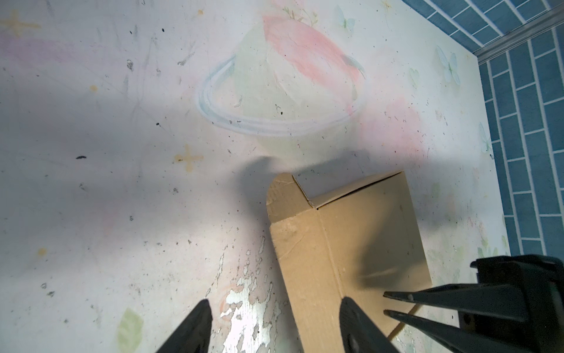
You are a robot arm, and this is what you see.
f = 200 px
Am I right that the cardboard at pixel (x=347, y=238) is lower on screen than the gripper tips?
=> no
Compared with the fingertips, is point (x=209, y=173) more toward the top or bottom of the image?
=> top
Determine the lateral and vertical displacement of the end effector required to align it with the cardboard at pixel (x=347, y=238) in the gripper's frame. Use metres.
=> right: 0.072; down: 0.034
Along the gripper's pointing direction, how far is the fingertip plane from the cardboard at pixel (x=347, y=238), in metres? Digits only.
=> 0.089
